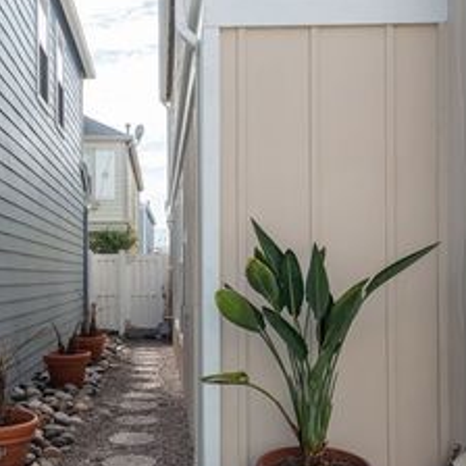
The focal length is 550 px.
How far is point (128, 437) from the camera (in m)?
4.215
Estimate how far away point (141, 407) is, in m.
5.227
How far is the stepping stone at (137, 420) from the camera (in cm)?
474.8
